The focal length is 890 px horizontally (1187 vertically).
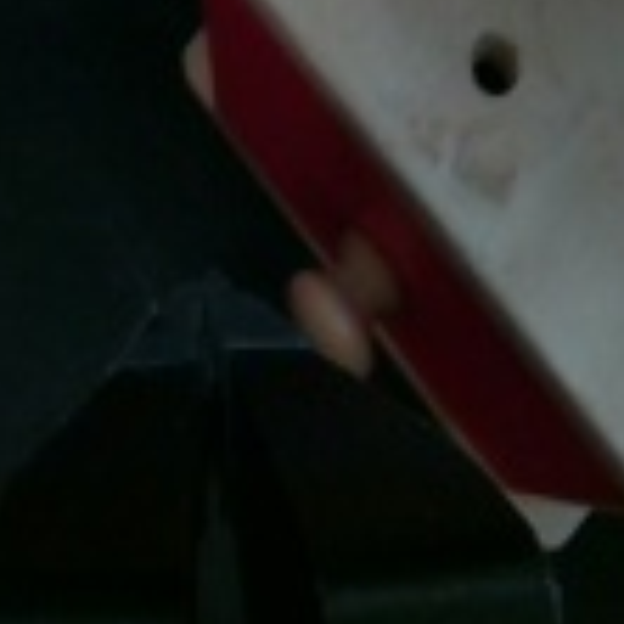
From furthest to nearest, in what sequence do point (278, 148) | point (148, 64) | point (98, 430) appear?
1. point (148, 64)
2. point (278, 148)
3. point (98, 430)

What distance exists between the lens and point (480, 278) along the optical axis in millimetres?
159

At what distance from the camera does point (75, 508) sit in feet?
0.27

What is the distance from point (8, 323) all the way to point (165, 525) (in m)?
0.19

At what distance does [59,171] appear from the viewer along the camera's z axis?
26.1 centimetres

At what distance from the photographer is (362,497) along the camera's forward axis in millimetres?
89

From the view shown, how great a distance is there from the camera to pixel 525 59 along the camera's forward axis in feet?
0.53

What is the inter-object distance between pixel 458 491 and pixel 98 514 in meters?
0.04

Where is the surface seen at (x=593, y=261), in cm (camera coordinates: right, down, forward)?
(4.7, -0.7, 15.9)

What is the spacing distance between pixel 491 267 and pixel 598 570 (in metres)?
0.12

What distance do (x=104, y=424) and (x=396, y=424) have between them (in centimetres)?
3.2

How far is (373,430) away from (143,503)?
0.089 ft

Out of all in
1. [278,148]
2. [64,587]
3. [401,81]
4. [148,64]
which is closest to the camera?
[64,587]

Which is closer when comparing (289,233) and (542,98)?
(542,98)

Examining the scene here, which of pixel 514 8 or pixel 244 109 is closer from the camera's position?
pixel 514 8

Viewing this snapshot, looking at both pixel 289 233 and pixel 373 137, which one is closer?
pixel 373 137

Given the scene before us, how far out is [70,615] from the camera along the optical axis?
0.237ft

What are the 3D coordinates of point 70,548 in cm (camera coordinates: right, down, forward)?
(-2.2, 1.6, 7.8)

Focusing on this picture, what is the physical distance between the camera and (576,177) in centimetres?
16.0

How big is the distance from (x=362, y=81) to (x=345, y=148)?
0.02 metres

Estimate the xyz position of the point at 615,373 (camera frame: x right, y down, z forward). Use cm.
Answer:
(5.0, 0.7, 15.8)

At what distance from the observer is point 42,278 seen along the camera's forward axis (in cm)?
25.6

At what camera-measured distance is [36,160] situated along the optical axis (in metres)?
0.26
